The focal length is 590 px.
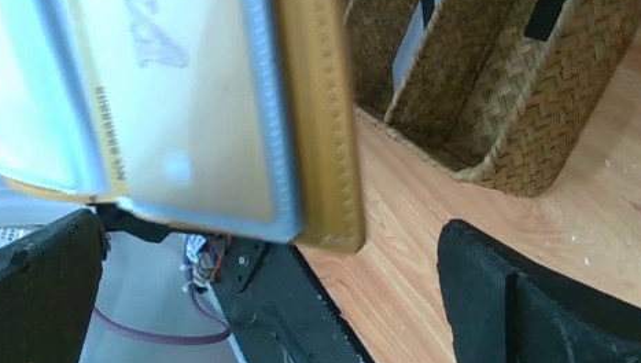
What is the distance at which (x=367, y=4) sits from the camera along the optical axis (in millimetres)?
429

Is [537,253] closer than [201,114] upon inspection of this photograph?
No

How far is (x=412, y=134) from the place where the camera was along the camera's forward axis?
15.26 inches

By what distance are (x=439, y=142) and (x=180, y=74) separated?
30.9 cm

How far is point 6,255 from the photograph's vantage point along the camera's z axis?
111 millimetres

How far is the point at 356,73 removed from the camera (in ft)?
1.48

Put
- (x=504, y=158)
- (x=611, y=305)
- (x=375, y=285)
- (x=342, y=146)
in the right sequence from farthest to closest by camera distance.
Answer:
1. (x=375, y=285)
2. (x=504, y=158)
3. (x=342, y=146)
4. (x=611, y=305)

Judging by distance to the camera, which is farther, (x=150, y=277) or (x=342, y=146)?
(x=150, y=277)

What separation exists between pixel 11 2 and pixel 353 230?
0.352ft

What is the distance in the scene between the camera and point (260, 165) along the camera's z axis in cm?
11.8

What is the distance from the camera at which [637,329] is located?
76 millimetres

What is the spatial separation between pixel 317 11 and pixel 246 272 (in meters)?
0.50

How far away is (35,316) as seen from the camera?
0.11 m

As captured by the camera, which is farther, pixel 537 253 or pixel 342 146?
pixel 537 253

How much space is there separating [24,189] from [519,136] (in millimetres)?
238

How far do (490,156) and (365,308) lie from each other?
19.3 centimetres

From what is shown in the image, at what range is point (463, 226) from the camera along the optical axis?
133 millimetres

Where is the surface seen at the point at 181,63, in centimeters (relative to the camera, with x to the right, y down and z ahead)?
(-2.9, -2.4, 12.0)

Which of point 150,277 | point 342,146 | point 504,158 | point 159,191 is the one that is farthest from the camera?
point 150,277

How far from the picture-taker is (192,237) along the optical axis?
691mm

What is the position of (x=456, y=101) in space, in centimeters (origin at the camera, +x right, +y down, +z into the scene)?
(9.1, -5.4, 40.0)

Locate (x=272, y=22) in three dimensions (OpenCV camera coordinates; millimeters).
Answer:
(-9, -29, 105)

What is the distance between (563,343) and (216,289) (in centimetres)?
57.7
